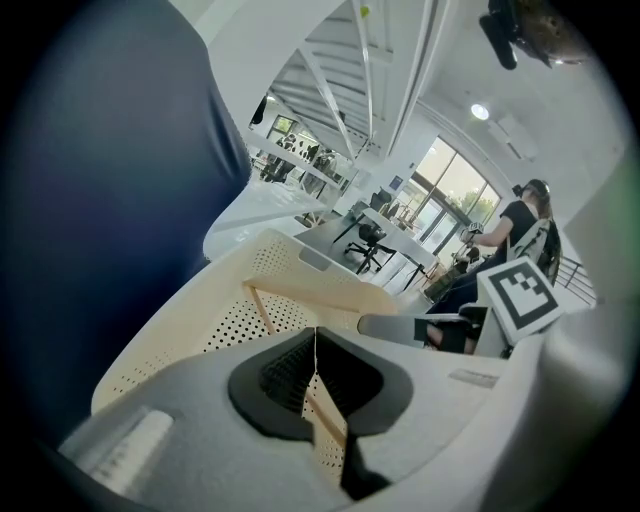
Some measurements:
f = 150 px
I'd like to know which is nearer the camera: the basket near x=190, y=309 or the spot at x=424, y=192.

basket near x=190, y=309

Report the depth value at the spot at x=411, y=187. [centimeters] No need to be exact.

439

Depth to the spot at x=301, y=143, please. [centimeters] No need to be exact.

497

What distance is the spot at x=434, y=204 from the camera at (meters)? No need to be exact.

4.35

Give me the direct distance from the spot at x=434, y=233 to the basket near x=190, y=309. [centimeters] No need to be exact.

633

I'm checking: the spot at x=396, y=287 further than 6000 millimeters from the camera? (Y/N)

N

